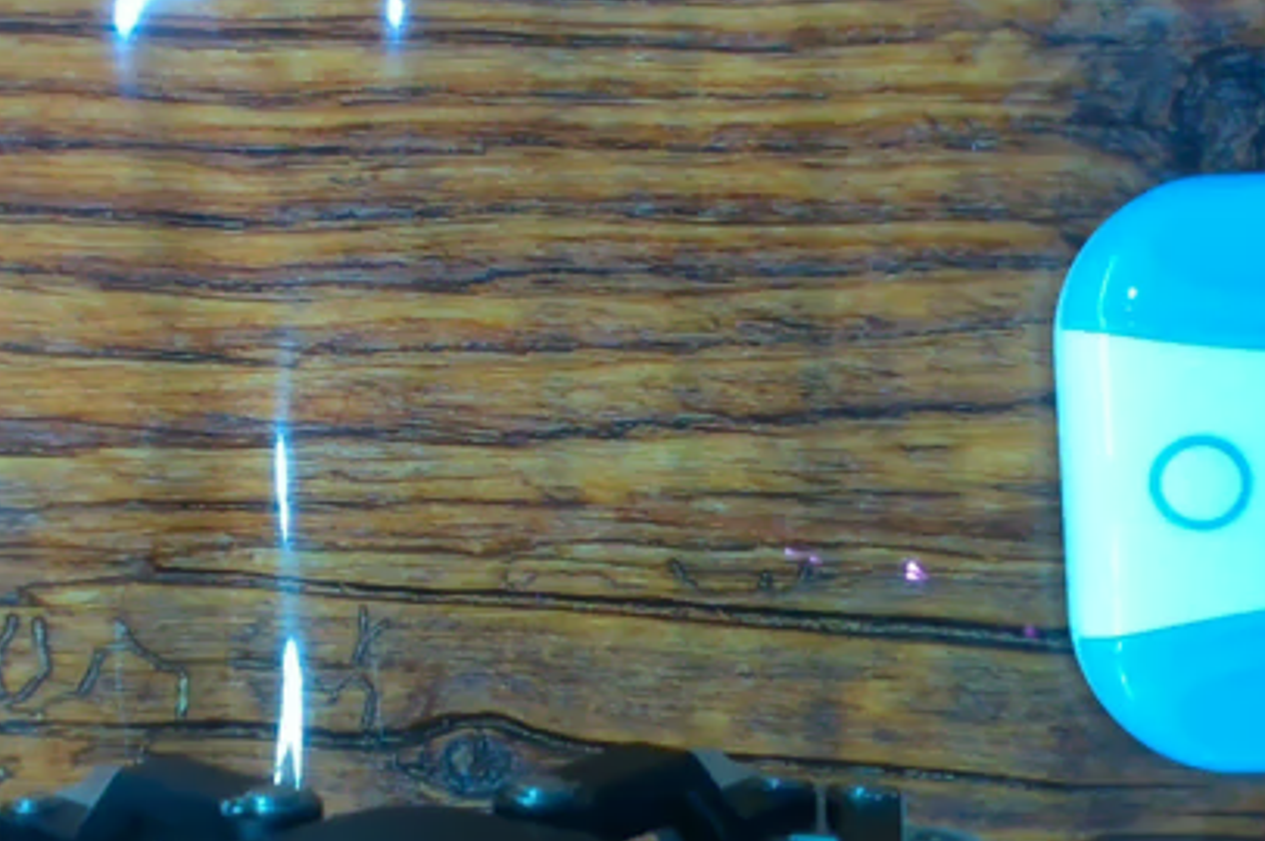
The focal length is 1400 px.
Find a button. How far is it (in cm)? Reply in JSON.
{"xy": [1204, 478], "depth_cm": 38.6}
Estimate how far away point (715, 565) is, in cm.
41.5
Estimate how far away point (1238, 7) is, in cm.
42.0
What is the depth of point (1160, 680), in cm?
39.2
